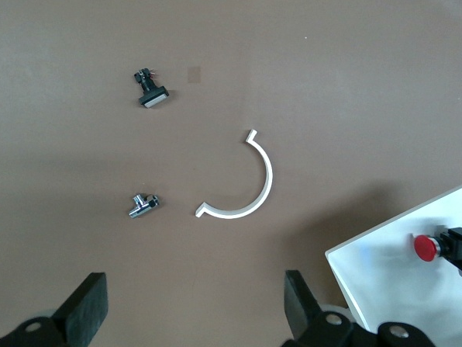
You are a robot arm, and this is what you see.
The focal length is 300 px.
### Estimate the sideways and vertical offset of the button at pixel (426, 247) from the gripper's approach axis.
The gripper should go 317mm right and 83mm down.

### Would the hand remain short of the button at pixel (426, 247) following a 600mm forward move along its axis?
Nope.

